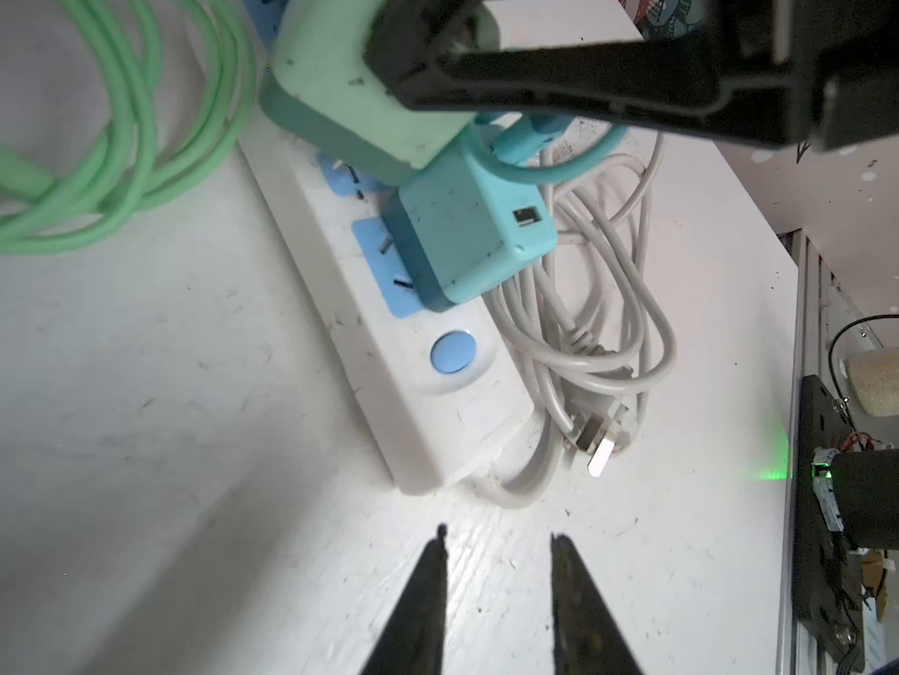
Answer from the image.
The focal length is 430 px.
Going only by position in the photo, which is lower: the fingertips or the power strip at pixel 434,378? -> the fingertips
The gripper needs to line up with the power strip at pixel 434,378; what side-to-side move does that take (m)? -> left: 0.020m
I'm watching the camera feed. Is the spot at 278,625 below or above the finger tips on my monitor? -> below
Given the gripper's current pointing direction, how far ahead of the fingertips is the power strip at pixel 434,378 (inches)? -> about 2.0in
